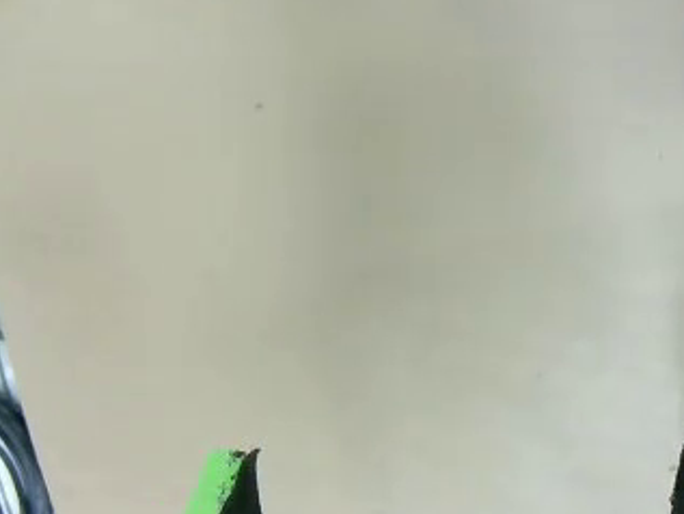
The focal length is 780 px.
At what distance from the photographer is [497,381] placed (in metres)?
0.307

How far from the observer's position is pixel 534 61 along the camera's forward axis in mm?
295

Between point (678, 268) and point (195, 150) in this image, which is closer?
point (678, 268)

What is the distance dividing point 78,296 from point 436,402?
0.161m

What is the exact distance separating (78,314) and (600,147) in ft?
0.760

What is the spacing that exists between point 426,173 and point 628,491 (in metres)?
0.157

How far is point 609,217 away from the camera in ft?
0.967

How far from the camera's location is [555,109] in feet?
0.968

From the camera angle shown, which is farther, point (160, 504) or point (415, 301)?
point (160, 504)

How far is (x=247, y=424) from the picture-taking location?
0.324m

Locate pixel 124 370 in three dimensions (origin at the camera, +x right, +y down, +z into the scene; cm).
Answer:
(-9.6, 4.9, 33.1)

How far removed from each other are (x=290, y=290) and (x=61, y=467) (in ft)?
0.462

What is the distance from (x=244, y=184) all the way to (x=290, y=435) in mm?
105

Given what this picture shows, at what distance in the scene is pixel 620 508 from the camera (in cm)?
30.2

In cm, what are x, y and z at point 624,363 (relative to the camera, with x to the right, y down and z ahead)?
(11.3, 4.4, 29.8)

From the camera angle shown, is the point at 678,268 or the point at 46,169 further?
the point at 46,169

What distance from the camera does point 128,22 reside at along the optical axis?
32.0 centimetres

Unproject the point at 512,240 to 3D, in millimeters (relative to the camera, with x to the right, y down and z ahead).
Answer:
(67, -6, 301)

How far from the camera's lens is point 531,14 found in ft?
0.963

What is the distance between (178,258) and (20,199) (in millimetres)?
82

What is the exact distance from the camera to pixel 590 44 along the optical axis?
0.954 feet
